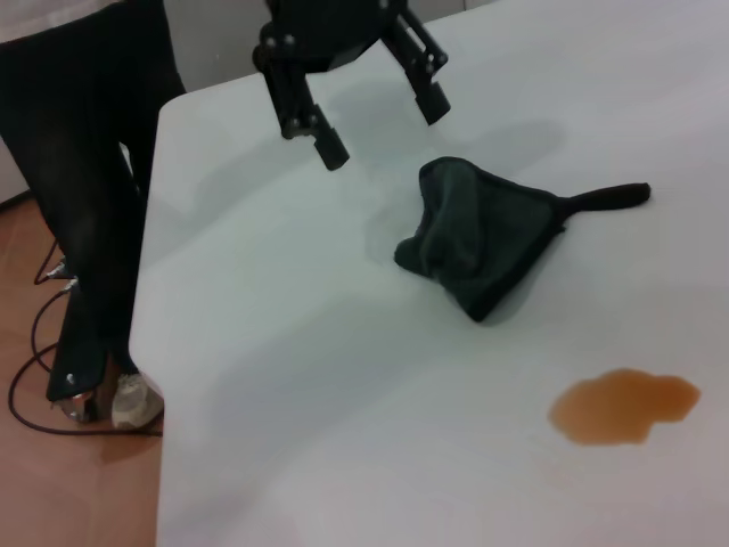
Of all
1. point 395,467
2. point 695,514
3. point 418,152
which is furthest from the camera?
point 418,152

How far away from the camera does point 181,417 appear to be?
0.360m

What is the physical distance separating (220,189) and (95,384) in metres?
0.963

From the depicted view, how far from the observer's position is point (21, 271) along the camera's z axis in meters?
1.919

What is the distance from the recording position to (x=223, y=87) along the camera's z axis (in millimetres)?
699

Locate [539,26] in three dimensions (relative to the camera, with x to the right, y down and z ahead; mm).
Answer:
(149, -222, 619)

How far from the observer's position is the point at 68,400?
1366 millimetres

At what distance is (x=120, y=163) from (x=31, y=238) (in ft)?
2.966

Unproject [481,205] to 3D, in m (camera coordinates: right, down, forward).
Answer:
(0.062, -0.040, 0.392)

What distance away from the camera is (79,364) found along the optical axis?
1.410 m

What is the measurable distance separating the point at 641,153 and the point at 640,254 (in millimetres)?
101

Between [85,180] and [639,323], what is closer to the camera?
[639,323]

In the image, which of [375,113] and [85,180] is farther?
[85,180]

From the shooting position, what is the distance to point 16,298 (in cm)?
182.8

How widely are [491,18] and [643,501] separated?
51.4 cm

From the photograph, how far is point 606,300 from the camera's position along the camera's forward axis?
13.73 inches

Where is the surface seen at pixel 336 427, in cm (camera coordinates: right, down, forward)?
(-1.7, 7.3, 33.2)

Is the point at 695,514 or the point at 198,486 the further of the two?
the point at 198,486

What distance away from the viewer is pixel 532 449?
29.5 cm

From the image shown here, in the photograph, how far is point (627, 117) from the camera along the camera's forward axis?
0.475 metres

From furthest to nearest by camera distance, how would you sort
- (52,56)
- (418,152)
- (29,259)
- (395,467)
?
(29,259), (52,56), (418,152), (395,467)

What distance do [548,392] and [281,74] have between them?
20.5cm

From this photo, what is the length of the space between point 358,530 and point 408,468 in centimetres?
3.4
